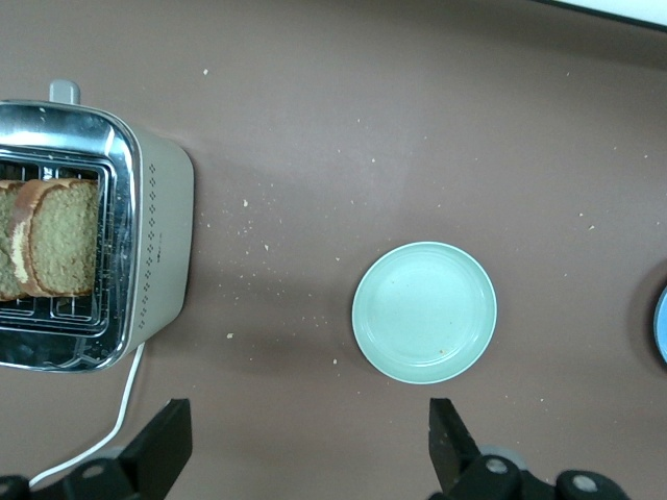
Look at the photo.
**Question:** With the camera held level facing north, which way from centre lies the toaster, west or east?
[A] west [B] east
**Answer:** [A]

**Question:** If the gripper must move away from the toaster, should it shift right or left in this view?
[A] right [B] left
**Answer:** [A]

